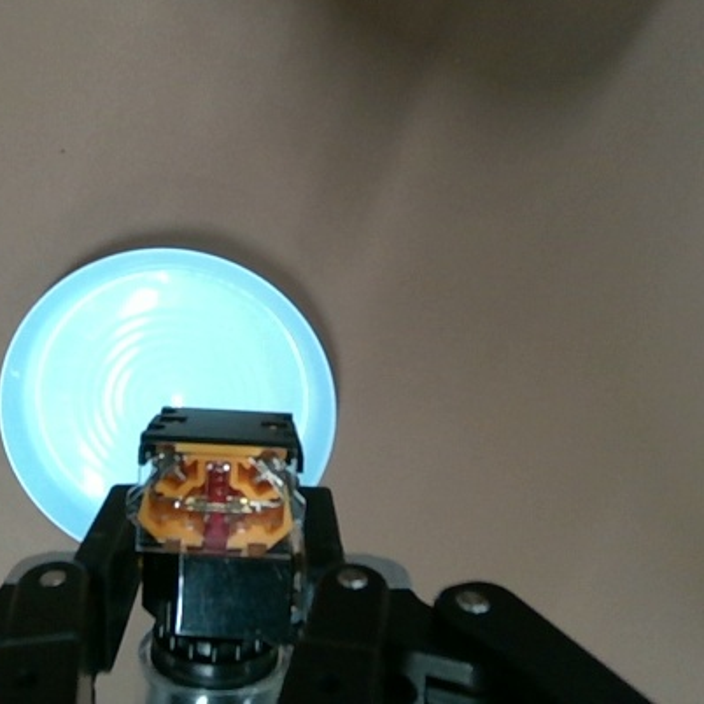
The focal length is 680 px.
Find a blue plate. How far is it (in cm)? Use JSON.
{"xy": [144, 331], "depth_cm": 37.4}
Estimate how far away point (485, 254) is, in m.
0.38
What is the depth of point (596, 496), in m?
0.41
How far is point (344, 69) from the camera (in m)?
0.36
